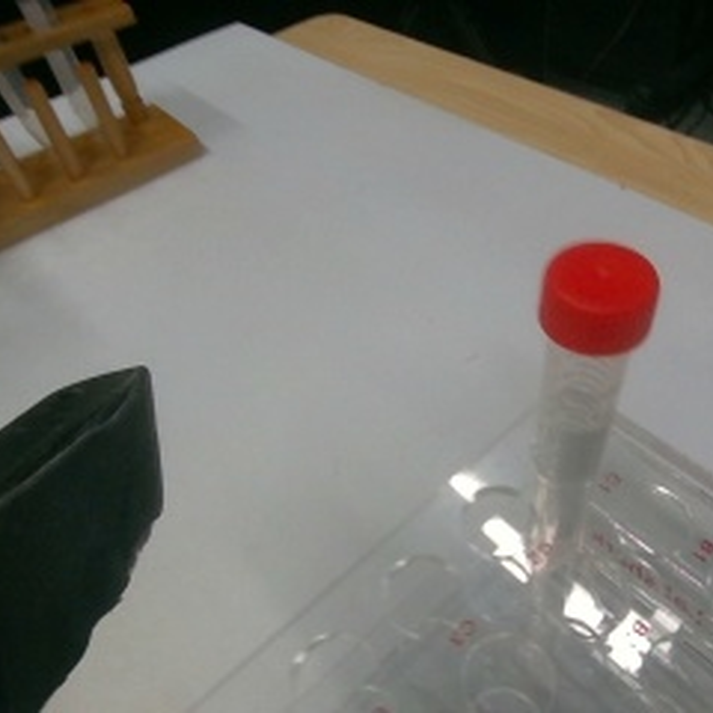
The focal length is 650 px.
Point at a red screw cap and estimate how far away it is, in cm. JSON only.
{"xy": [601, 283], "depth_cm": 11.4}
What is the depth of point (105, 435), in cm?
7.2
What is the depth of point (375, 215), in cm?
34.9
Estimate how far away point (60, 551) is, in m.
0.065
